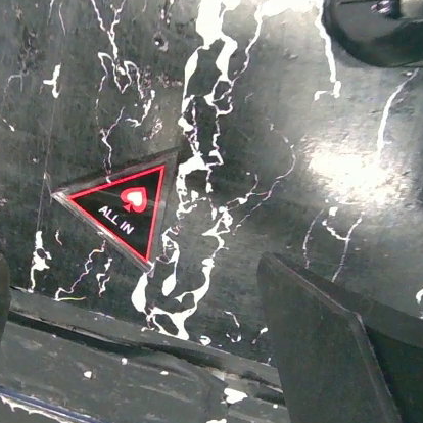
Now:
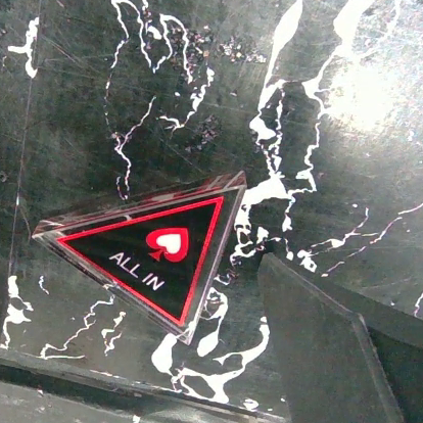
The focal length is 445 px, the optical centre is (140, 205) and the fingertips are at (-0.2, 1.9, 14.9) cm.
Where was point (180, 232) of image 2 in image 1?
[140, 190]
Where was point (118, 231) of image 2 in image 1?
[103, 190]
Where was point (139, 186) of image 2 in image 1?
[117, 163]
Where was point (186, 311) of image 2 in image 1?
[149, 251]
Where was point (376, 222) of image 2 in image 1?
[263, 184]
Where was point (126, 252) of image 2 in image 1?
[109, 206]
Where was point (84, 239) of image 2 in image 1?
[84, 197]
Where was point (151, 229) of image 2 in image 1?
[123, 188]
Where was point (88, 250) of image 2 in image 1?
[86, 205]
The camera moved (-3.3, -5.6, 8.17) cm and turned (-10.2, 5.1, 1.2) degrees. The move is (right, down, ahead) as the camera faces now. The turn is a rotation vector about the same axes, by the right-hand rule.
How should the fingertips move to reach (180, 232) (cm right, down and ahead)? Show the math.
In image 1: (140, 190)
Lens distortion: small
Corrected for the turn = (140, 190) rotated by (10.2, -5.1, -1.2) degrees = (99, 110)
Parallax in y = 110 − 232 = -122 px
Pixels from centre = 110 − 205 = -95 px
Depth = (focal length × move down − pixels from centre × move ahead) ÷ parallax = (445 × (-5.6) − (-95) × 8.17) ÷ (-122) = (-2492 − (-776.15)) ÷ (-122) = -1715.85 ÷ (-122) = 14.1 cm
Right of the camera = (x − centre x) × depth ÷ focal length = (180 − 140) × 14.1 ÷ 445 = 1.3 cm
Down from the camera = (y − centre y) × depth ÷ focal length = (232 − 205) × 14.1 ÷ 445 = 0.9 cm
Offset = (right, down, depth) − fingertips = (1.3, 0.9, 14.1) − (-0.2, 1.9, 14.9) = (1.5, -1.0, -0.8) cm
Would closing now pinch that exact spot? maybe
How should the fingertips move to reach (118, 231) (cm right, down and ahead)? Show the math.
In image 1: (103, 190)
Lens distortion: small
Corrected for the turn = (103, 190) rotated by (10.2, -5.1, -1.2) degrees = (60, 110)
Parallax in y = 110 − 231 = -121 px
Pixels from centre = 110 − 205 = -95 px
Depth = (focal length × move down − pixels from centre × move ahead) ÷ parallax = (445 × (-5.6) − (-95) × 8.17) ÷ (-121) = (-2492 − (-776.15)) ÷ (-121) = -1715.85 ÷ (-121) = 14.2 cm
Right of the camera = (x − centre x) × depth ÷ focal length = (118 − 140) × 14.2 ÷ 445 = -0.7 cm
Down from the camera = (y − centre y) × depth ÷ focal length = (231 − 205) × 14.2 ÷ 445 = 0.8 cm
Offset = (right, down, depth) − fingertips = (-0.7, 0.8, 14.2) − (-0.2, 1.9, 14.9) = (-0.5, -1.1, -0.7) cm
Would closing now pinch that exact spot? maybe
